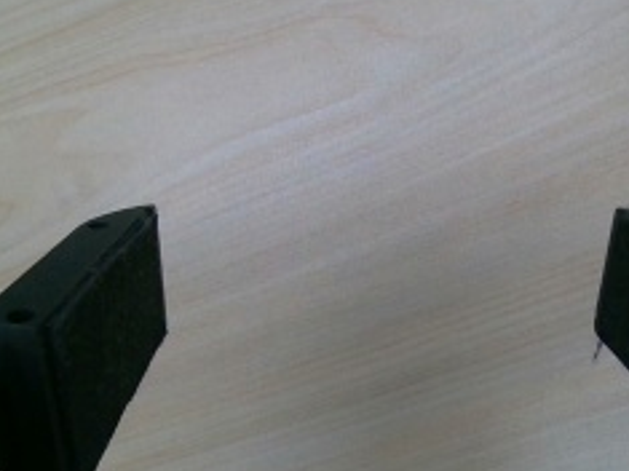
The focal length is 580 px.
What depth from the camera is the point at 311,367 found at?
161 millimetres

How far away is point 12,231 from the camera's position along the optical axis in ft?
0.614

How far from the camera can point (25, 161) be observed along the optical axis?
0.191 m

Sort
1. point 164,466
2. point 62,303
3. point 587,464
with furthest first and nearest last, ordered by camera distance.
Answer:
1. point 164,466
2. point 587,464
3. point 62,303

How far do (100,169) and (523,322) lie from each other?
134mm

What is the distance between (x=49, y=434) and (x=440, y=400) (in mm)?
105

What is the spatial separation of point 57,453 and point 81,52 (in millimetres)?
154

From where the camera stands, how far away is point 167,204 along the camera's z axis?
0.585 ft

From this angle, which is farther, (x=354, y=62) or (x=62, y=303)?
(x=354, y=62)

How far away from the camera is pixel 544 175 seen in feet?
0.517

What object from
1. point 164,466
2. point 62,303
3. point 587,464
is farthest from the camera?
point 164,466

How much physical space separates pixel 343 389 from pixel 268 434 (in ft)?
0.080

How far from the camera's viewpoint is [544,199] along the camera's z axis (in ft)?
0.513

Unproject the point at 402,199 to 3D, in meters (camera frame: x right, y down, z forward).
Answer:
(0.025, -0.010, 0.164)

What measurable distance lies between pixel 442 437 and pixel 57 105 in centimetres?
15.6

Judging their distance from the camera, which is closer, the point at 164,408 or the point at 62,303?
the point at 62,303

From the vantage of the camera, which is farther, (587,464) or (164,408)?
(164,408)

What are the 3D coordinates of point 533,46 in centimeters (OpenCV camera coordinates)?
(6.3, -5.4, 16.4)

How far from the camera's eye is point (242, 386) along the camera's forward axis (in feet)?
0.538

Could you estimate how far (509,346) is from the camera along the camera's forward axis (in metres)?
0.152

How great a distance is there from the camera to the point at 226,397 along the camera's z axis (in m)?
0.164

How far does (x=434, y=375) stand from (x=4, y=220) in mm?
142

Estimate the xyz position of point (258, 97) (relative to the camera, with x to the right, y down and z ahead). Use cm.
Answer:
(-1.7, -4.2, 17.8)
